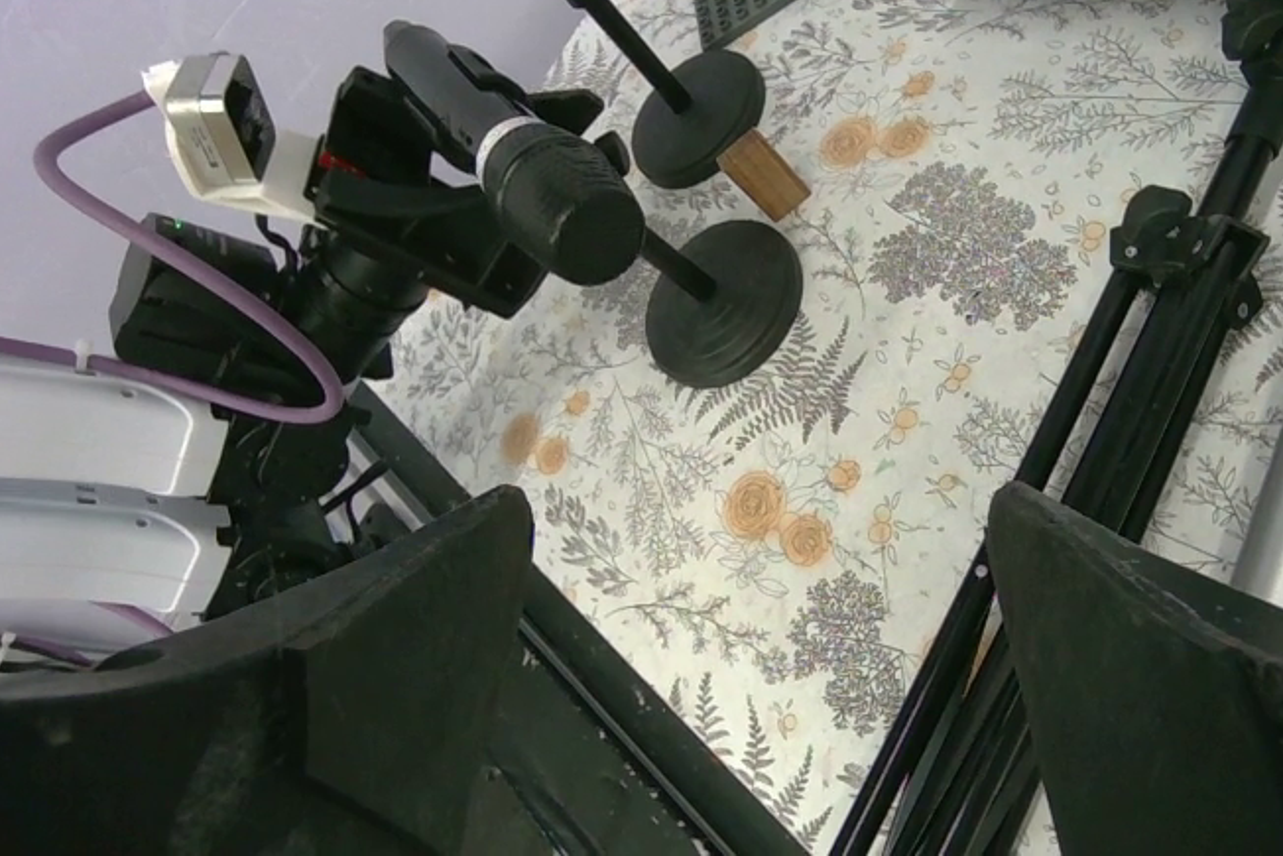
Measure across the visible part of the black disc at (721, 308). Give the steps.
Actual span ≈ 11.1 cm
Endpoints: (671, 378), (777, 233)
Span in the image = √((777 - 671)² + (378 - 233)²) = 180 px
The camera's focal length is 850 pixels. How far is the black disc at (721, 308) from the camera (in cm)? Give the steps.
Distance from the camera = focal length × actual span / span in the image = 850 × 11.1 / 180 = 52.4 cm
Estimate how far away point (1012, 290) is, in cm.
43.7
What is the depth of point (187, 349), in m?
0.398
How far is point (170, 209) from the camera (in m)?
0.669
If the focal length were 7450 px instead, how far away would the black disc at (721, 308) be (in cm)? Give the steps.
Distance from the camera = focal length × actual span / span in the image = 7450 × 11.1 / 180 = 459.4 cm
